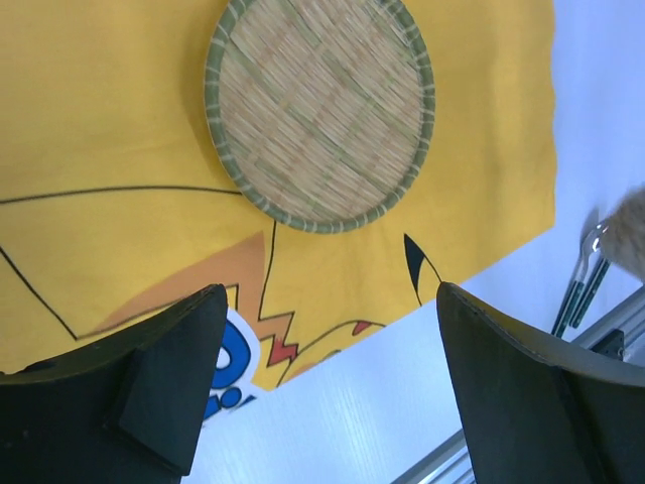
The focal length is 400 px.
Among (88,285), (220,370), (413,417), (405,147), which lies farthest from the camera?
(413,417)

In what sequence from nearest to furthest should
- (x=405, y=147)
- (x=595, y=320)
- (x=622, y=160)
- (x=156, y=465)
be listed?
(x=156, y=465)
(x=405, y=147)
(x=622, y=160)
(x=595, y=320)

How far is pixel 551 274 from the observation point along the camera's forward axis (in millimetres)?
491

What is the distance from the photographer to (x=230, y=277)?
27.5 cm

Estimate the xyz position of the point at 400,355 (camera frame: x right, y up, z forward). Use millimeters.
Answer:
(71, -110, 382)

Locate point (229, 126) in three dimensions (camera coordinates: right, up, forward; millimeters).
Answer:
(-60, 71, 240)

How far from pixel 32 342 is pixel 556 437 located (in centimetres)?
26.1

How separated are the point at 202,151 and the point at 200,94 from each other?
0.113 feet

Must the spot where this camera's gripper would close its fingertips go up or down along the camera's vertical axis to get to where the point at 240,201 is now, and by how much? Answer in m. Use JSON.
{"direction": "up", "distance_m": 0.047}

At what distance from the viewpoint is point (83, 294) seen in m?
0.23

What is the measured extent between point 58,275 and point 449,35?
0.34 meters

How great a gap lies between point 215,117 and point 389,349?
0.26 m

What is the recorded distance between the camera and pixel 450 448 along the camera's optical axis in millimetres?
467

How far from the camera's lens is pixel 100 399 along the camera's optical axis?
0.07m

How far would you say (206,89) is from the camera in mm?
227

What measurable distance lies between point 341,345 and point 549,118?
1.076ft

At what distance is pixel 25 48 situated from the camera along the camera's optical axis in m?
0.20

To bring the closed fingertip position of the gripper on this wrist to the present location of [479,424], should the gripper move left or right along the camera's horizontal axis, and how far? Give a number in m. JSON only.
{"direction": "right", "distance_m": 0.040}

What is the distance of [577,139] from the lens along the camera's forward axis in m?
0.46

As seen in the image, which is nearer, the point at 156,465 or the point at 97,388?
the point at 97,388

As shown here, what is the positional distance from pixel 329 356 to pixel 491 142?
0.836ft

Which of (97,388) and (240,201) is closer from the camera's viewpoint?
(97,388)

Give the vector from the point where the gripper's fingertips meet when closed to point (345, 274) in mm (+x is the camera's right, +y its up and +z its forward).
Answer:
(14, -7, 176)

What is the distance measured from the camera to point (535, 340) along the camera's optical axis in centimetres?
8.9

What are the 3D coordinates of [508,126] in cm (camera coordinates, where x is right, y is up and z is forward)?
(18.0, 11.5, 38.8)

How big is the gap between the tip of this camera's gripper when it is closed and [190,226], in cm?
14.1

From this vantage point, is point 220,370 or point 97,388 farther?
point 220,370
